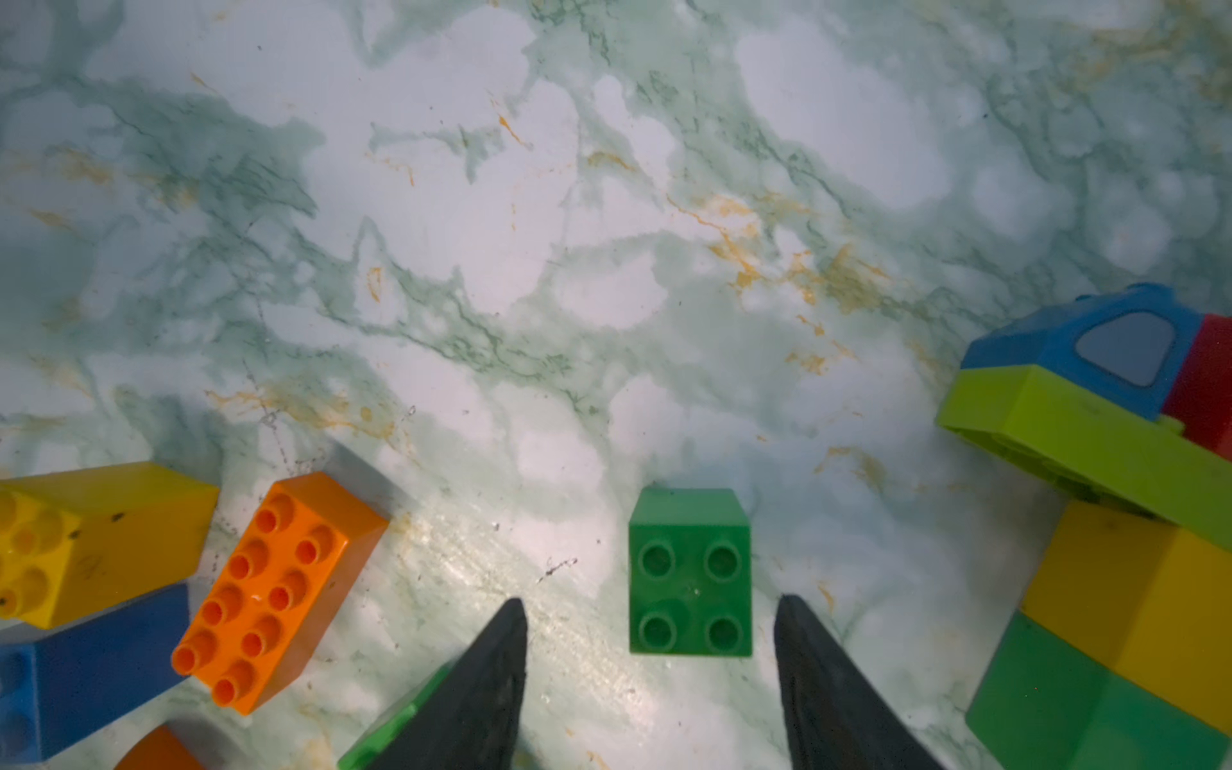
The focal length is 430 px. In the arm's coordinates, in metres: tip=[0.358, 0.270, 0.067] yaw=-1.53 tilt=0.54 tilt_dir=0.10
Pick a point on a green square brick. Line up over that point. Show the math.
Green square brick: at (690, 572)
Going straight down, the gripper lands at: (645, 589)
Error right in the image: about 0.011 m
Error up in the image: about 0.005 m
Image right, in the arm's axes = (cos(yaw), sin(yaw)) = (cos(-1.53), sin(-1.53)) = (0.041, -0.999)
Image up, in the arm's axes = (-sin(yaw), cos(yaw)) = (0.999, 0.041)
Move = error right * image right + error up * image up = 0.011 * (0.041, -0.999) + 0.005 * (0.999, 0.041) = (0.005, -0.011) m
New position = tip + move = (0.358, 0.270) + (0.005, -0.011) = (0.363, 0.259) m
Length of the move = sqrt(0.005^2 + (-0.011)^2) = 0.012 m
Lined up before moving (within 0.02 m)? 0.012 < 0.02, so yes
